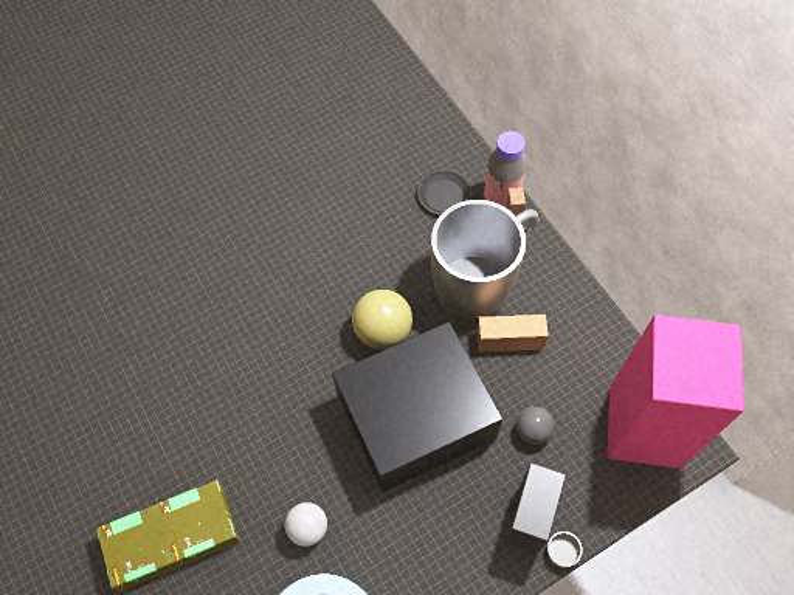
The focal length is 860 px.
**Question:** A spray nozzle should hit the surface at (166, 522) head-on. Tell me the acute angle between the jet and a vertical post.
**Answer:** 0°

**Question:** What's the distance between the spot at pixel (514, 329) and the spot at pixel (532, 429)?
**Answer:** 113 mm

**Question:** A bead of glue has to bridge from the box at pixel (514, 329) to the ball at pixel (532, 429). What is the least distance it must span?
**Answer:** 74 mm

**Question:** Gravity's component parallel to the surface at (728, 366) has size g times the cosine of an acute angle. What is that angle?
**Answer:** 90°

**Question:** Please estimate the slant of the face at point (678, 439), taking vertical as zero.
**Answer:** 0°

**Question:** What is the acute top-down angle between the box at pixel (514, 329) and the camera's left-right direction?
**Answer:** 2°

